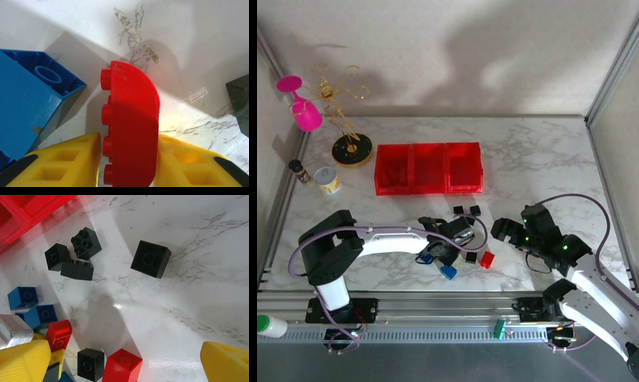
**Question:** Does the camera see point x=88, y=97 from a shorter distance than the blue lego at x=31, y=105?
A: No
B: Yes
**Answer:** A: No

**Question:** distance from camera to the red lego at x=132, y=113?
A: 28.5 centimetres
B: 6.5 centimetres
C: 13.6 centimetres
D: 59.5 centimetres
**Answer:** B: 6.5 centimetres

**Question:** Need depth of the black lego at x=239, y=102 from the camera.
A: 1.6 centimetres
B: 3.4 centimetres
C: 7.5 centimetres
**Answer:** C: 7.5 centimetres

